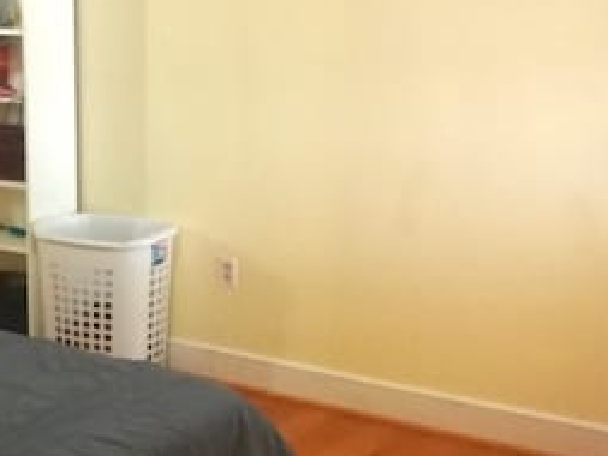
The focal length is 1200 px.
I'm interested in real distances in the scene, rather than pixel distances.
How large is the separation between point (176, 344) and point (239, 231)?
0.54m

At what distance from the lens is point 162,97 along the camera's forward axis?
439cm

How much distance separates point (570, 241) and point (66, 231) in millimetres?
1846

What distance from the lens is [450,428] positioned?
4035 mm

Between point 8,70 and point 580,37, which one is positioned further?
point 8,70

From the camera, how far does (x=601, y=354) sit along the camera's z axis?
3783 millimetres

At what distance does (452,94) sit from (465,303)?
2.23 feet

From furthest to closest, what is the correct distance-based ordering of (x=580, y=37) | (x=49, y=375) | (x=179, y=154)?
(x=179, y=154) > (x=580, y=37) > (x=49, y=375)

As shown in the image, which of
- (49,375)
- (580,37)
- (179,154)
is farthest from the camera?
(179,154)

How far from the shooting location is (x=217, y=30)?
13.9 feet

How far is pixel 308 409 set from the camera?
420 centimetres

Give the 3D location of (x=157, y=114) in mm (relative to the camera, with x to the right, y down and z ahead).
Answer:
(-544, -424, 4413)

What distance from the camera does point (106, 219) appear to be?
14.8ft

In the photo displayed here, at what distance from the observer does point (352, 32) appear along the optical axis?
13.0 ft

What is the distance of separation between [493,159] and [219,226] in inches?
42.1

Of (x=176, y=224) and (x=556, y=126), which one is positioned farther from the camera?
(x=176, y=224)

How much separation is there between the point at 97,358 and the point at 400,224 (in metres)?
1.42

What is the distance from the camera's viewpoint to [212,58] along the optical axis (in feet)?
14.0

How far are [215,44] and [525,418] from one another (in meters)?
1.64

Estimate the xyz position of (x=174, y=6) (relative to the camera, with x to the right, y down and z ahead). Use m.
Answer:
(-0.47, -0.80, 4.28)

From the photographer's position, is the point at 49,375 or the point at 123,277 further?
the point at 123,277

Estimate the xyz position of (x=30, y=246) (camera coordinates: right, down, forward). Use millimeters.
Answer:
(-1027, 69, 4417)

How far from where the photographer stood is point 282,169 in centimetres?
421
